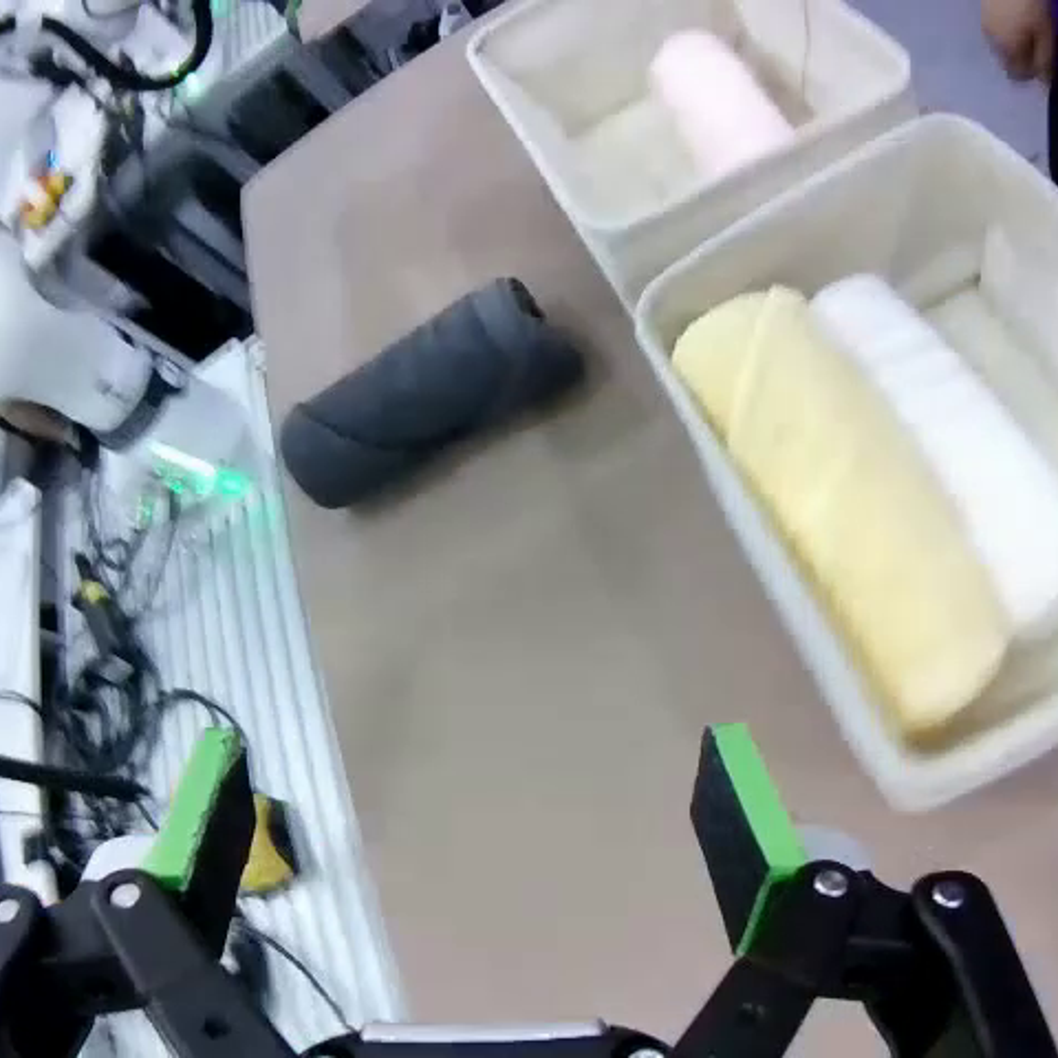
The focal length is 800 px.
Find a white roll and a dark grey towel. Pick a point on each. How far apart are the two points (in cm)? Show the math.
White roll: pixel (1039, 541), depth: about 29.3 cm
Dark grey towel: pixel (483, 362), depth: about 50.6 cm
Gap in the image plane: about 27.1 cm
Depth gap = 50.6 - 29.3 = 21.3 cm
Straight-line distance = sqrt(gap in the image plane^2 + depth gap^2) = sqrt(27.1^2 + 21.3^2) = 34.5 cm
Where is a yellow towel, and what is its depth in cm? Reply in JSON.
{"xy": [867, 519], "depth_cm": 30.0}
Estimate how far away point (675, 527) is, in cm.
46.8
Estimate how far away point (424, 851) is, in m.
0.48
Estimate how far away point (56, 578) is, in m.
1.07
